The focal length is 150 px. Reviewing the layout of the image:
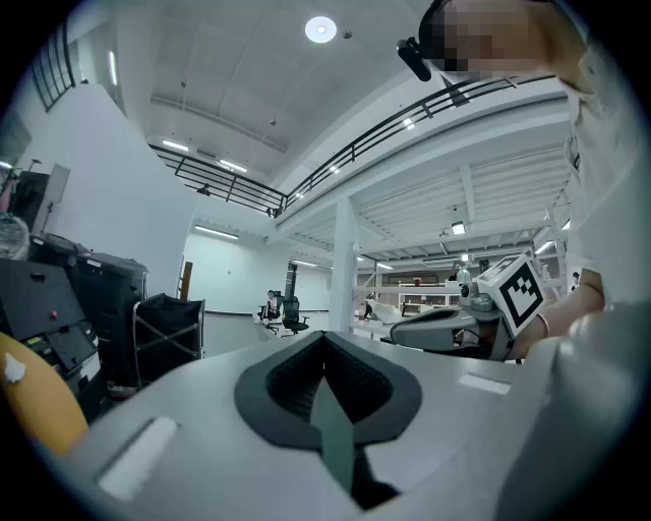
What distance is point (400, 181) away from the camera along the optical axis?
1.69 meters

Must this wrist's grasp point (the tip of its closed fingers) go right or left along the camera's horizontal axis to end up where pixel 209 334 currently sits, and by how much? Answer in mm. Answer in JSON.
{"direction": "left", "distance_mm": 2112}

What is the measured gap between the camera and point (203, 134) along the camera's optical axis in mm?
3790

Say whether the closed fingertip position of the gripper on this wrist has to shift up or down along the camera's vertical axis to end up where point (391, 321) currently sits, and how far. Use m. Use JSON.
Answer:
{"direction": "down", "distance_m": 0.659}

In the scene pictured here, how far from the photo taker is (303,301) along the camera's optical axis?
214.82 inches

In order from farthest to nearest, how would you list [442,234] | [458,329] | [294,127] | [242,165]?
[242,165] → [294,127] → [442,234] → [458,329]

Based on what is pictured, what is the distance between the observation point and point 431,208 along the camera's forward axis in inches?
92.56

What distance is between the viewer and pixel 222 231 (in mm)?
3689

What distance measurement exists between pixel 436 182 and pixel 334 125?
3028 mm

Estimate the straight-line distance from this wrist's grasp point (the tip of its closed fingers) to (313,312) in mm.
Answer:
6021

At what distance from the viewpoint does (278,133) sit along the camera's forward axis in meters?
4.22

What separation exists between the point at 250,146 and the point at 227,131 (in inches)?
39.90

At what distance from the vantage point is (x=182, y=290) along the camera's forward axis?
7.803 ft

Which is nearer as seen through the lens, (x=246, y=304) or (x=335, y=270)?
(x=335, y=270)

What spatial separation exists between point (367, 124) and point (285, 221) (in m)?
3.21

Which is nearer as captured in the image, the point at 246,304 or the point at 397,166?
the point at 397,166

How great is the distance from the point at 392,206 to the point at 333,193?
109.1cm

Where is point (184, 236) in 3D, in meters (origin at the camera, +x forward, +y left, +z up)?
(1.494, 1.723, 0.265)

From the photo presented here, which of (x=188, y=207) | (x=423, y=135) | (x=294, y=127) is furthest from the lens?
(x=294, y=127)

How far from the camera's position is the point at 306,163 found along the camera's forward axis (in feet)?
15.27

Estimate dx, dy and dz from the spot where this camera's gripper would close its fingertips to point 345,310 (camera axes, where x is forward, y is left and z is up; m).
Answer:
(1.592, -0.226, -0.553)

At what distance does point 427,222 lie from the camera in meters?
2.83

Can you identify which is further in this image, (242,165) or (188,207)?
(242,165)

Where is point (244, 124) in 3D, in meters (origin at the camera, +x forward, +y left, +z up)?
(3.783, 2.655, 4.426)

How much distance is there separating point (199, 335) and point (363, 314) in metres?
1.58

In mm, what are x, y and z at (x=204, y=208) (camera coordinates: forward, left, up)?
(2876, 2714, 1135)

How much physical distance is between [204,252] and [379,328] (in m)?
4.64
